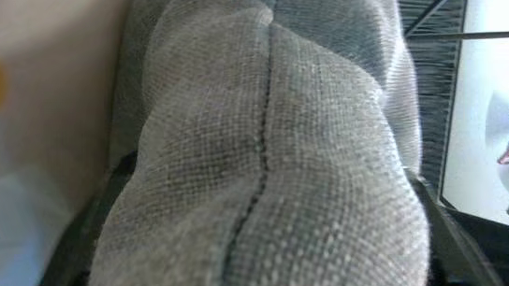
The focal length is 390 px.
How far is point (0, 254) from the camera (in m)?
0.089
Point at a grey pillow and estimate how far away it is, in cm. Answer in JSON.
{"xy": [270, 129], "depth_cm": 6.0}
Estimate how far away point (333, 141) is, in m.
0.060
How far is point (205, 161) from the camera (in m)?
0.060
